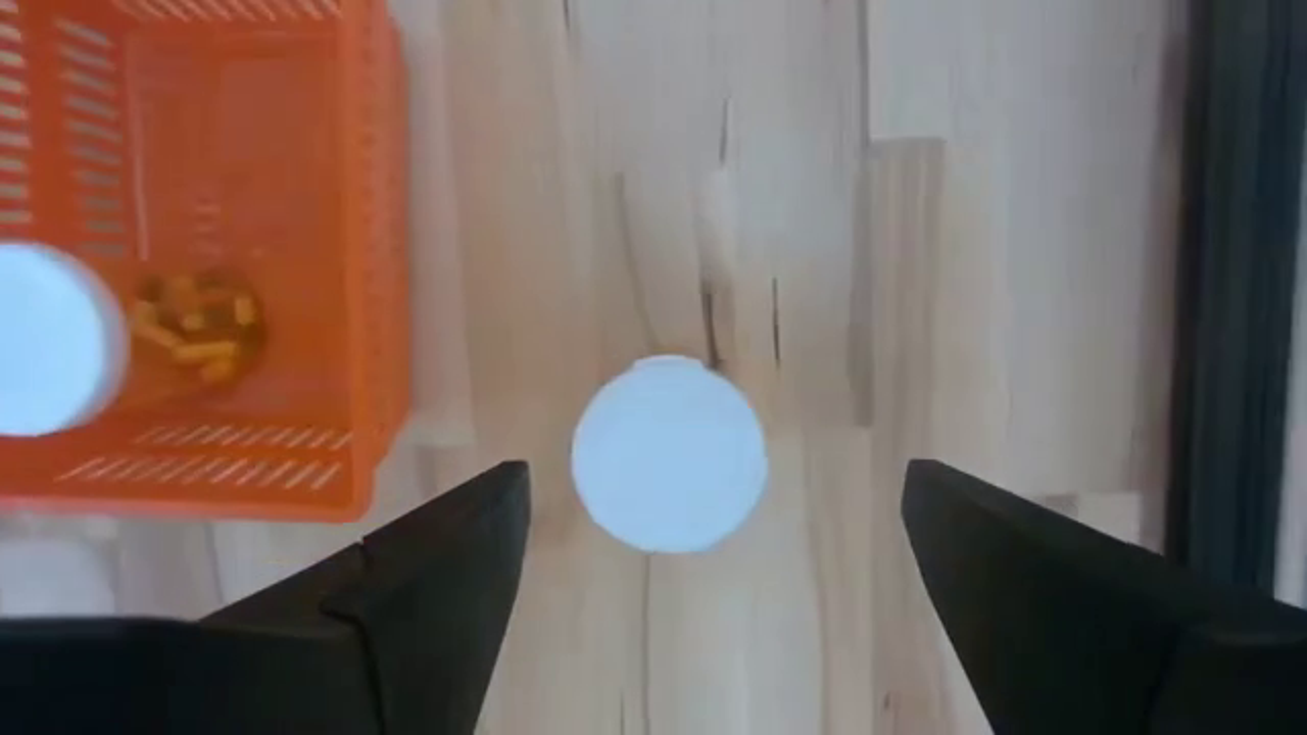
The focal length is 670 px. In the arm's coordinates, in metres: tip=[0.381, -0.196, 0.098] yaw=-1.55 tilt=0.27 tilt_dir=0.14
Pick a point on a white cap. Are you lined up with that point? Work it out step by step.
White cap: at (668, 446)
Going straight down, the gripper lands at: (705, 435)
Error right in the picture: about -0.008 m
Error up in the picture: about -0.003 m
Picture right, in the arm's axes = (cos(yaw), sin(yaw)) = (cos(-1.55), sin(-1.55)) = (0.021, -1.000)
Picture up, in the arm's axes = (-sin(yaw), cos(yaw)) = (1.000, 0.021)
Move = error right * picture right + error up * picture up = -0.008 * (0.021, -1.000) + (-0.003) * (1.000, 0.021) = (-0.003, 0.008) m
Target = tip + move = (0.381, -0.196) + (-0.003, 0.008) = (0.378, -0.188) m
Length of the move = sqrt((-0.003)^2 + 0.008^2) = 0.009 m
Lined up (within 0.02 m)? 0.009 < 0.02, so yes
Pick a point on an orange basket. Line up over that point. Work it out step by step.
Orange basket: at (201, 113)
Going straight down, the gripper lands at: (705, 435)
Error right in the picture: about -0.158 m
Error up in the picture: about 0.091 m
Picture right, in the arm's axes = (cos(yaw), sin(yaw)) = (cos(-1.55), sin(-1.55)) = (0.021, -1.000)
Picture up, in the arm's axes = (-sin(yaw), cos(yaw)) = (1.000, 0.021)
Move = error right * picture right + error up * picture up = -0.158 * (0.021, -1.000) + 0.091 * (1.000, 0.021) = (0.088, 0.160) m
Target = tip + move = (0.381, -0.196) + (0.088, 0.160) = (0.469, -0.036) m
Length of the move = sqrt(0.088^2 + 0.160^2) = 0.183 m
Lined up already (within 0.02 m)? 0.183 >= 0.02, so no
